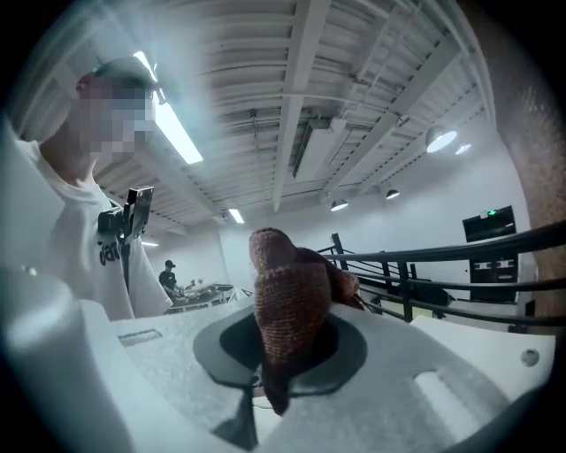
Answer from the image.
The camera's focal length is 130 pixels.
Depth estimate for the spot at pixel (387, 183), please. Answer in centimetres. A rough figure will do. Around 523 centimetres.
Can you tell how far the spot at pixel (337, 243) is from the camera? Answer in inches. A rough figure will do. Around 145 inches.
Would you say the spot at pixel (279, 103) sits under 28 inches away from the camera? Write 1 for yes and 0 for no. 0
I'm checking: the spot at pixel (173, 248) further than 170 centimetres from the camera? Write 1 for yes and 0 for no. 1
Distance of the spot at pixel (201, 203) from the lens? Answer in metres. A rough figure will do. Around 2.63 metres.
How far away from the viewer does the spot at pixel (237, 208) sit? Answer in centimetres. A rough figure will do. Around 436 centimetres.
